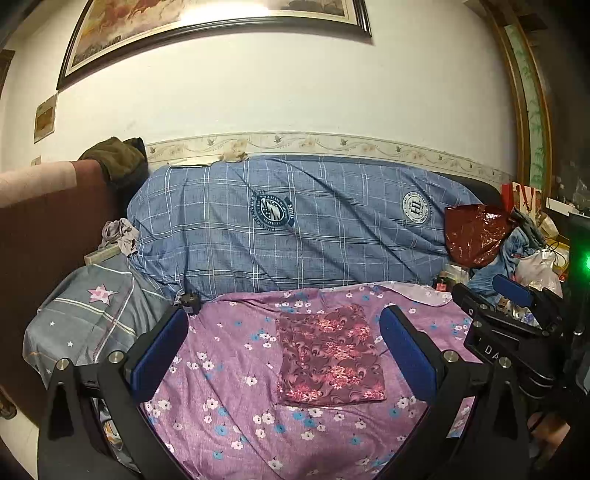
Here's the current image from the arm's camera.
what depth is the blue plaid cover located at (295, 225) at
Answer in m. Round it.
0.72 m, roughly.

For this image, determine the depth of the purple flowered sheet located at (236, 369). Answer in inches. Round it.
Estimated at 16 in.

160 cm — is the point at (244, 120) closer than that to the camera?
Yes

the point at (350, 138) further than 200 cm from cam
No

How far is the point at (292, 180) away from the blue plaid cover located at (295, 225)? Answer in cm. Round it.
It comes to 15 cm.

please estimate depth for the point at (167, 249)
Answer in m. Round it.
0.68 m.

